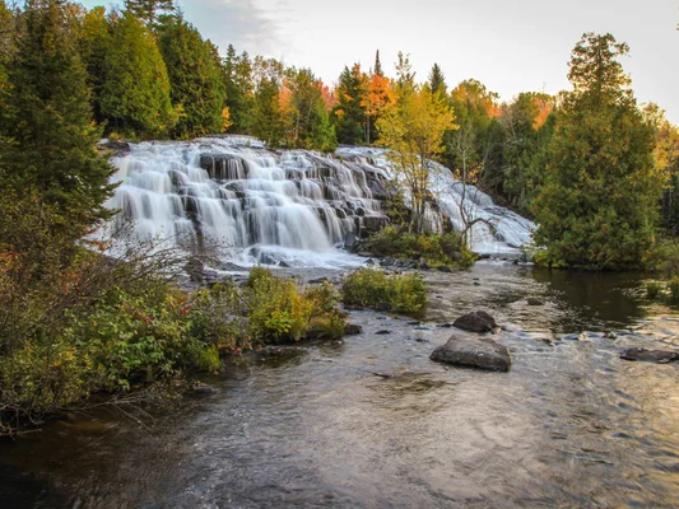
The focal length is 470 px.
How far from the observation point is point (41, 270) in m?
6.94

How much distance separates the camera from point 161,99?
126 feet

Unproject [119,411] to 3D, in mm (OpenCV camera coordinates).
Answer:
(-3113, 2223, 6648)

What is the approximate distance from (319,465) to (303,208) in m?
22.5

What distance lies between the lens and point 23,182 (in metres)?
11.0

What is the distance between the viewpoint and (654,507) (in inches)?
179

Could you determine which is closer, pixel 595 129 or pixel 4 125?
pixel 4 125

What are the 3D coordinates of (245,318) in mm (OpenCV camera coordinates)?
(-1995, 1362, 9911)

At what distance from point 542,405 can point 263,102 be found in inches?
1540

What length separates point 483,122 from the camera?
55184mm

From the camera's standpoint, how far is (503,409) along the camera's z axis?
686 cm

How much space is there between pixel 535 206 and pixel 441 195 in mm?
11600

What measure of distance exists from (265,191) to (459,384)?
21.7 metres

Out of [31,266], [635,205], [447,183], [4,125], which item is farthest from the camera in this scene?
[447,183]

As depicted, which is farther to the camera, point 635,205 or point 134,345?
point 635,205

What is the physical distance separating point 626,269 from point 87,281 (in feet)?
86.2

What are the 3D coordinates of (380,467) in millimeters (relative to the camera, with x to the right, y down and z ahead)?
(470, 2455, 5351)

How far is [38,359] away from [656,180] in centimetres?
2896

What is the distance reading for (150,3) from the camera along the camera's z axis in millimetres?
59315

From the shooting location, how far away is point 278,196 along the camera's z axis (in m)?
27.4

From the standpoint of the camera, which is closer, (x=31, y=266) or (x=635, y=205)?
(x=31, y=266)

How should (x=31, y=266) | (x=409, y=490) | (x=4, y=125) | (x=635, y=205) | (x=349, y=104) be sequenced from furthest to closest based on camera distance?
(x=349, y=104)
(x=635, y=205)
(x=4, y=125)
(x=31, y=266)
(x=409, y=490)

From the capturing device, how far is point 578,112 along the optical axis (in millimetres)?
26314
